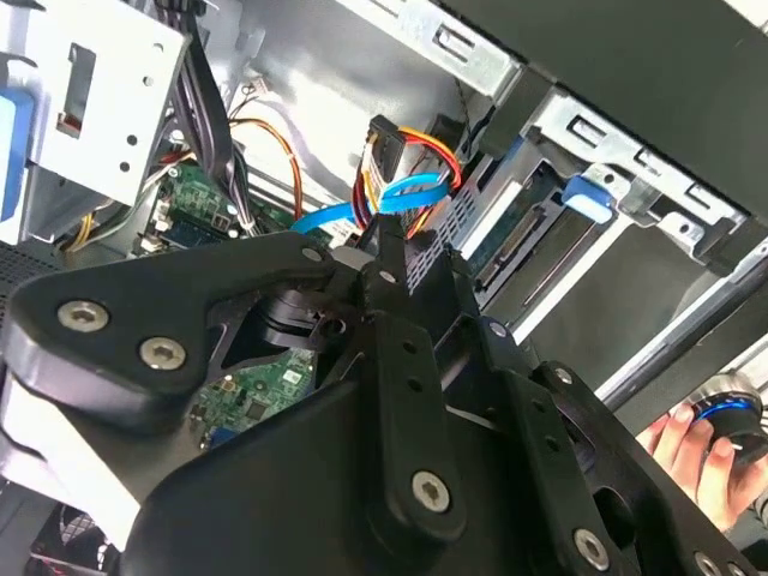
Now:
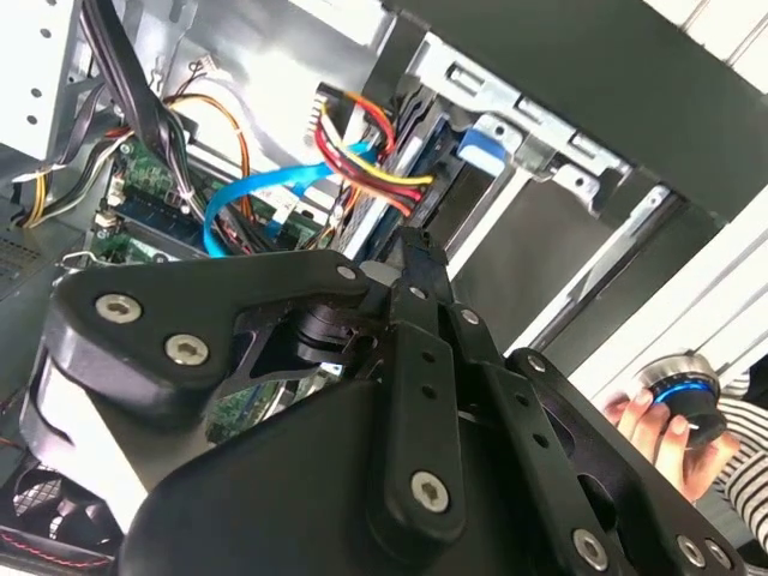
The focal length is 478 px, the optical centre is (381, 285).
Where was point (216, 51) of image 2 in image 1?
[268, 73]
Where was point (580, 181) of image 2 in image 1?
[685, 228]
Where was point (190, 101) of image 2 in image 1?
[244, 126]
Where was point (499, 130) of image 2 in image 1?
[609, 177]
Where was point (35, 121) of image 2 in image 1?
[127, 168]
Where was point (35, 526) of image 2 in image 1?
[83, 556]
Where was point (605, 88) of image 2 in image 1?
[734, 141]
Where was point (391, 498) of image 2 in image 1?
on the gripper
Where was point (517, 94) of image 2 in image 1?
[639, 146]
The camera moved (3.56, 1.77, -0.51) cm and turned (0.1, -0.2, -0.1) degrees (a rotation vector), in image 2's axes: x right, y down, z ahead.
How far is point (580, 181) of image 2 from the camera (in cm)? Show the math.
Match in image 1: (685, 228)
Lens distortion: small
With the camera's turn undone = (685, 228) rotated by (-0.1, 0.2, 0.1) degrees = (687, 229)
Parallax in x = 687 − 580 = 107 px
Pixels from centre = 687 − 381 = 306 px
Depth = (focal length × move right − pixels from centre × move ahead) ÷ parallax = (478 × 3.56 − 306 × (-0.51)) ÷ 107 = (1701.68 − (-156.06)) ÷ 107 = 1857.74 ÷ 107 = 17.4 cm
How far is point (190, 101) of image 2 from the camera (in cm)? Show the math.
Match in image 1: (244, 126)
Lens distortion: small
With the camera's turn undone = (244, 126) rotated by (-0.1, 0.2, 0.1) degrees = (246, 127)
Parallax in x = 246 − 190 = 56 px
Pixels from centre = 246 − 381 = -135 px
Depth = (focal length × move right − pixels from centre × move ahead) ÷ parallax = (478 × 3.56 − (-135) × (-0.51)) ÷ 56 = (1701.68 − 68.85) ÷ 56 = 1632.83 ÷ 56 = 29.2 cm
